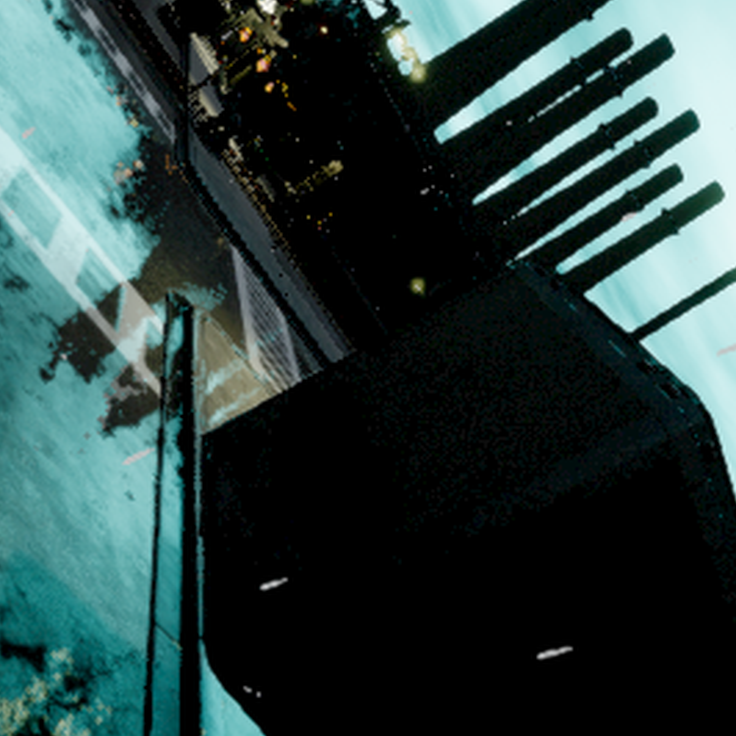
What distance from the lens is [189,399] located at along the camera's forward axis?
1321 cm

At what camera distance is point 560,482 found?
14.5 ft

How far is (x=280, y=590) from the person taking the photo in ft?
15.3

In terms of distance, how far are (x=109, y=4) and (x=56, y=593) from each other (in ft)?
109

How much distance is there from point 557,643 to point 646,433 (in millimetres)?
1318

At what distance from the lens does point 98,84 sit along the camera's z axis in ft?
77.5

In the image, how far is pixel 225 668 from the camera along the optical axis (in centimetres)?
448

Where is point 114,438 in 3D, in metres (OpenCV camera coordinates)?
(-2.93, 0.89, 10.26)

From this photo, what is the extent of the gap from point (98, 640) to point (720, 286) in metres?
13.3

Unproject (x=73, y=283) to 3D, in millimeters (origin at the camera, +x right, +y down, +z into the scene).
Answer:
(-3983, -1017, 12348)

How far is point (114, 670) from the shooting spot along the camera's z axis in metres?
7.11

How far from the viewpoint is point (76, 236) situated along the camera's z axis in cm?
1382

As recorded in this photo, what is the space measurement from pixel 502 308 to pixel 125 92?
2342cm

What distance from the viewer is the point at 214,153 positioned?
36849 millimetres

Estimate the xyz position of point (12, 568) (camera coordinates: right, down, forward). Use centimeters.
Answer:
(-277, 160, 676)

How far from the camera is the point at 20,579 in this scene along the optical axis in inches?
266

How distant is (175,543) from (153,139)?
1913 cm
